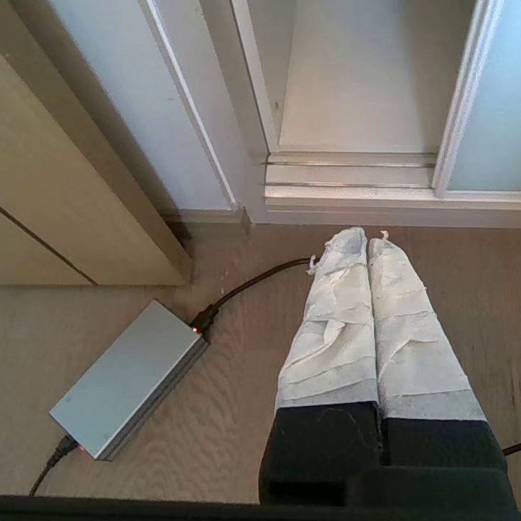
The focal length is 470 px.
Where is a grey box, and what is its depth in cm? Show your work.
Position in the image: (133, 375)
Endpoints: (75, 441), (182, 320)
Span in pixels = sqrt((182 - 75)^2 + (441 - 320)^2) = 162 px
Physical span ≈ 21.4 cm
Depth = focal length * physical span / span in pixels = 470 * 21.4 / 162 = 62.1 cm
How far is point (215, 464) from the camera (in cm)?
66.0
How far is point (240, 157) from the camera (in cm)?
65.6
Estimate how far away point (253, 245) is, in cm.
80.8
